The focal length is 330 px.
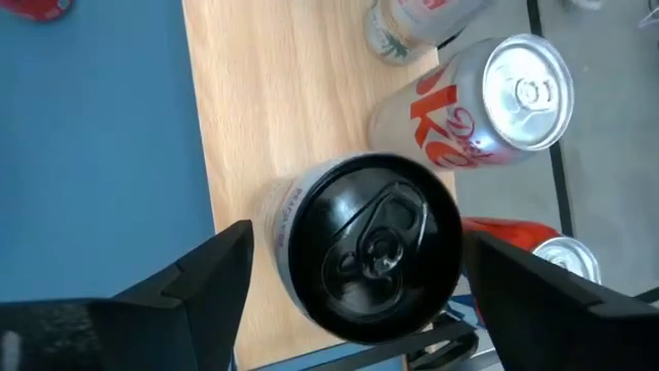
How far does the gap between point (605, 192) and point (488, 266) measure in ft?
5.373

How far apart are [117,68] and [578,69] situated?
5.341 ft

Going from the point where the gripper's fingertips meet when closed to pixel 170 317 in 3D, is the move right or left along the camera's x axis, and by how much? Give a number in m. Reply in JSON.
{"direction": "left", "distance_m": 0.038}

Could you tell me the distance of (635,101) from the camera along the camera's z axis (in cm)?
142.8

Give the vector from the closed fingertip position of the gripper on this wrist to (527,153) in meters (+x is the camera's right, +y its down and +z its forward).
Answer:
(0.081, -0.035, 0.047)

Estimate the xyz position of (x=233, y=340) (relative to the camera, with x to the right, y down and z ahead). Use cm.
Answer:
(-2.7, 4.0, 8.8)

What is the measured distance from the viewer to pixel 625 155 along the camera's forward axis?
1384 mm

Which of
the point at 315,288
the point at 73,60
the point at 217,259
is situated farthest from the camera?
the point at 73,60

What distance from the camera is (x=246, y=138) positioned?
231 millimetres

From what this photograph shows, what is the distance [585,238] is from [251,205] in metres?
1.507

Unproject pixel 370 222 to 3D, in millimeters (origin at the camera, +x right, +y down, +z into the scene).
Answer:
(11, 10, 103)

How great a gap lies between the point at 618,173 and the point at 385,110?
1611 mm

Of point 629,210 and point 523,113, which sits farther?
point 629,210

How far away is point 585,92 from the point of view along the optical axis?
4.437ft

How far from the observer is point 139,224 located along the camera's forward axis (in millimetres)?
340

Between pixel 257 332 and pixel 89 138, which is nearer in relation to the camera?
pixel 257 332

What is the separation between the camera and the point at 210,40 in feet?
0.752

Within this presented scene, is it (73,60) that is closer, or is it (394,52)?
(394,52)

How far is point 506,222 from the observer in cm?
18.3

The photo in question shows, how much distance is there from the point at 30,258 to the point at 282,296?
0.873 feet

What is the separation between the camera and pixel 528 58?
153mm

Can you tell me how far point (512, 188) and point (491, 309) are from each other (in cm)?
131.0

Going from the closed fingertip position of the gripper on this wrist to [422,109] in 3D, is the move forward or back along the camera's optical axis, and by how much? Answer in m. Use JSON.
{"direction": "forward", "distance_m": 0.073}

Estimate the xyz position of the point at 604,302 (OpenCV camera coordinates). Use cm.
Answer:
(5.3, 2.2, 6.4)

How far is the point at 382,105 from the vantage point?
238mm

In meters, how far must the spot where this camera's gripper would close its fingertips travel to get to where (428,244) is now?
0.021

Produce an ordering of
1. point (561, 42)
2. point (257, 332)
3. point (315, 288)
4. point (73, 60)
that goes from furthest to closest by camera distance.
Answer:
point (561, 42)
point (73, 60)
point (257, 332)
point (315, 288)
